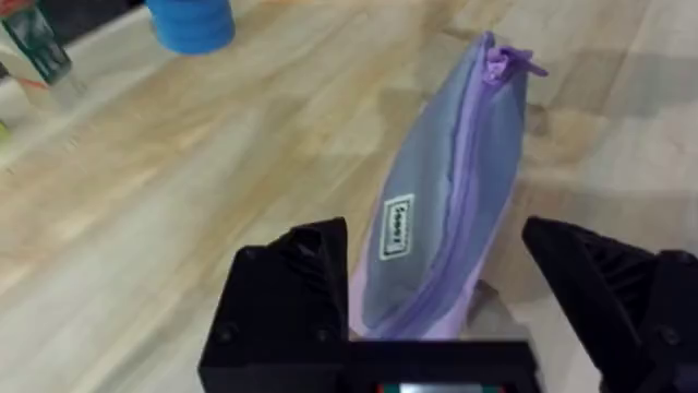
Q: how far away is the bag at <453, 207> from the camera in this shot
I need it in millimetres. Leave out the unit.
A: 202
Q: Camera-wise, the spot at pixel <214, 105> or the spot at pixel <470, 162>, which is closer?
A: spot at pixel <470, 162>
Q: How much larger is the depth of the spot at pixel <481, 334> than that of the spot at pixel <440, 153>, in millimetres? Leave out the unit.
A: 52
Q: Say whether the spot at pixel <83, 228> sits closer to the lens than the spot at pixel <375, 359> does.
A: No.
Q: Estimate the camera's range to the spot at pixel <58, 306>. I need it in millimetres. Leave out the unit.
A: 246
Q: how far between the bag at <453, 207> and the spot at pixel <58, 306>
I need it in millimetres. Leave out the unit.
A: 245
